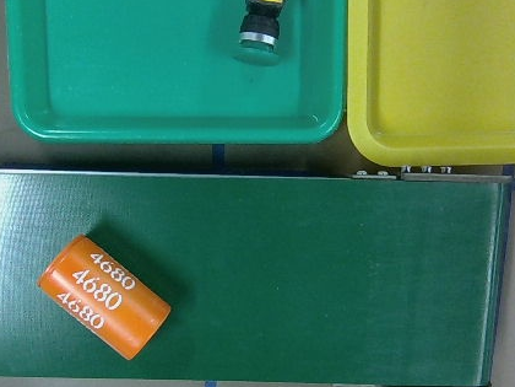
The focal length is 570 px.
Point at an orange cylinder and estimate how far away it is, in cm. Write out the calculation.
Pixel: (88, 284)
Opposite edges: (57, 258), (151, 335)
Span in pixels = sqrt((151 - 57)^2 + (335 - 258)^2) = 122 px
True span: about 8.2 cm
Distance = focal length * true span / span in pixels = 570 * 8.2 / 122 = 38.3 cm
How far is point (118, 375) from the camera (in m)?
0.417
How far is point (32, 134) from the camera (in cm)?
43.2
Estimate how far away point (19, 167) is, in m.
0.461
